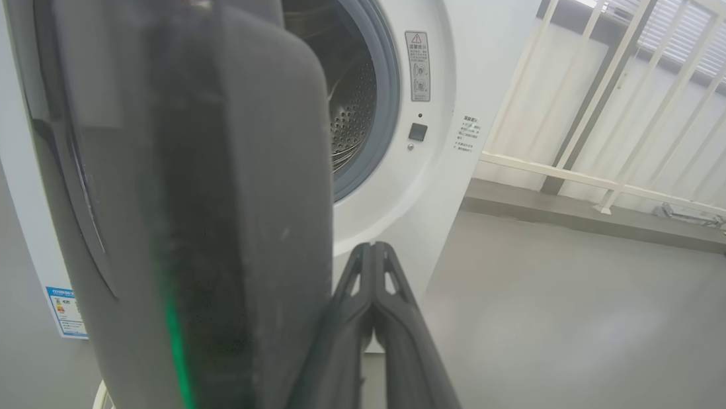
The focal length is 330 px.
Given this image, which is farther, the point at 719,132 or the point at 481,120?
the point at 719,132

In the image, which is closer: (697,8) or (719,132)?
(697,8)

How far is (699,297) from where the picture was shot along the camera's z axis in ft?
3.562

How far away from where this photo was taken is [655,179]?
1.392m

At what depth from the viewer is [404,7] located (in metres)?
0.354

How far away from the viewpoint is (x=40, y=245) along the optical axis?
44.2 cm

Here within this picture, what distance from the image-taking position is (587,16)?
114.0 centimetres

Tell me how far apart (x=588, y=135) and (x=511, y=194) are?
16.16 inches

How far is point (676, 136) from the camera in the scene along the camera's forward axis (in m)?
1.281

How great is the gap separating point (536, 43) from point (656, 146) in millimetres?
729

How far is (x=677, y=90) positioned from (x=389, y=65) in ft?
4.838

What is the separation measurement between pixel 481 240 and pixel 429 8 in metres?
0.913

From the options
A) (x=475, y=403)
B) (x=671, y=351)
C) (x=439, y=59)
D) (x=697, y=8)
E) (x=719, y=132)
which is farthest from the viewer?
(x=719, y=132)

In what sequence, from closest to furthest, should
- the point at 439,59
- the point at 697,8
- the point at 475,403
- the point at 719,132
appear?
the point at 439,59, the point at 475,403, the point at 697,8, the point at 719,132

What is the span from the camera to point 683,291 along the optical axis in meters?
1.101

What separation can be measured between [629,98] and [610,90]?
3.70 inches

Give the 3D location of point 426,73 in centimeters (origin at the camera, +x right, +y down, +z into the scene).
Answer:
(7.7, -16.1, 39.3)

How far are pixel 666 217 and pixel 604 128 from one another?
0.646 meters

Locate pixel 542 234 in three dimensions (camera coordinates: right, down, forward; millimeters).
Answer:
(713, 121, 1273)

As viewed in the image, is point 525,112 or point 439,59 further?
point 525,112

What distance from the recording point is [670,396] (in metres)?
0.691

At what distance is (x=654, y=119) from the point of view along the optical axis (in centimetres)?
125.8

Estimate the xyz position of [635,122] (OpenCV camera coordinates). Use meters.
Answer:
(1.145, -0.342, 1.287)
